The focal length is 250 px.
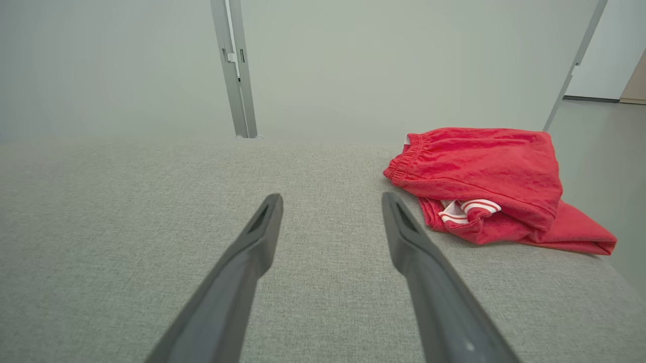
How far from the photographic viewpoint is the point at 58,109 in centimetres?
80.6

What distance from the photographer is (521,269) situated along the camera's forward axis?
0.238 meters

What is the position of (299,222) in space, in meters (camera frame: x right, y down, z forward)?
(-0.024, 0.047, 0.279)

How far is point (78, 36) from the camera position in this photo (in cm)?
68.6

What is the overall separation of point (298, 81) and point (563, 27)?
0.768 meters

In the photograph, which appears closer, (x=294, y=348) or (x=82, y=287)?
(x=294, y=348)

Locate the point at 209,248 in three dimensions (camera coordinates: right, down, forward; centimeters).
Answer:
(-11.1, 6.7, 24.6)

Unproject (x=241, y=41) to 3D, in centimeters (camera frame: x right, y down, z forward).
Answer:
(-22.3, -39.5, 69.7)

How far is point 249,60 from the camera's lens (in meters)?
0.723

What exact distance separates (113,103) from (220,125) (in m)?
0.352

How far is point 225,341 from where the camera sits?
56 mm

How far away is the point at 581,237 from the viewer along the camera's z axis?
0.254 meters

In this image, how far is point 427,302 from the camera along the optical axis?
0.214ft

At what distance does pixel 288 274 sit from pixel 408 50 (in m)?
0.712

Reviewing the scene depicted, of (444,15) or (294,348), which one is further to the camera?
(444,15)

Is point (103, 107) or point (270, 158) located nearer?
point (270, 158)

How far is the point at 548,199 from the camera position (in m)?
0.249

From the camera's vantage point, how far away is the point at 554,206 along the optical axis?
0.249 m

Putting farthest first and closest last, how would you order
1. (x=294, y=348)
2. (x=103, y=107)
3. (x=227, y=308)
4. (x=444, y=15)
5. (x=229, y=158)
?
(x=103, y=107), (x=444, y=15), (x=229, y=158), (x=294, y=348), (x=227, y=308)

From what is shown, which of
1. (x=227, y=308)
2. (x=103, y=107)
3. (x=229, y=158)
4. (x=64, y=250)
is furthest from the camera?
(x=103, y=107)

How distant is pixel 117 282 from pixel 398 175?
31.3 centimetres

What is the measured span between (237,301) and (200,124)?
0.885 m

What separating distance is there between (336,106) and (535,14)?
59.8 centimetres
